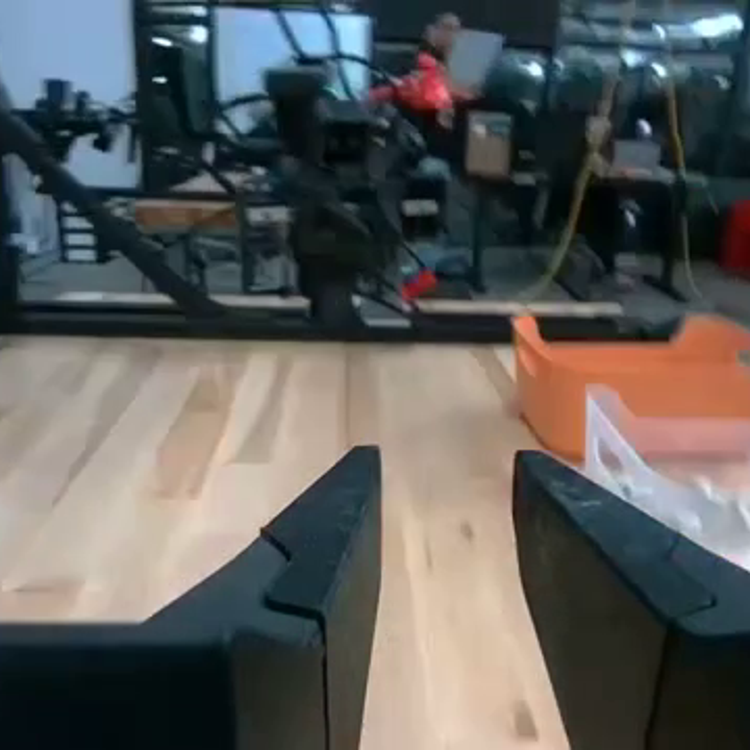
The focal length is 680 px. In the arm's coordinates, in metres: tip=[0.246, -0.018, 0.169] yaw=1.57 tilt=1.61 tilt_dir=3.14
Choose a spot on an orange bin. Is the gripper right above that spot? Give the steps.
Orange bin: at (705, 382)
Spot straight below the gripper: below the picture
Gap right in the picture: about 0.219 m
Gap up in the picture: about 0.366 m
Picture right, in the arm's axes = (cos(yaw), sin(yaw)) = (cos(1.57), sin(1.57)) = (0.001, 1.000)
Picture up, in the arm's axes = (-sin(yaw), cos(yaw)) = (-1.000, 0.001)
Move = gap right * picture right + gap up * picture up = 0.219 * (0.001, 1.000) + 0.366 * (-1.000, 0.001) = (-0.366, 0.219) m
Target = tip + move = (0.246, -0.018) + (-0.366, 0.219) = (-0.120, 0.201) m
Distance to move = sqrt((-0.366)^2 + 0.219^2) = 0.427 m
Lined up (within 0.02 m)? 0.427 >= 0.02, so no
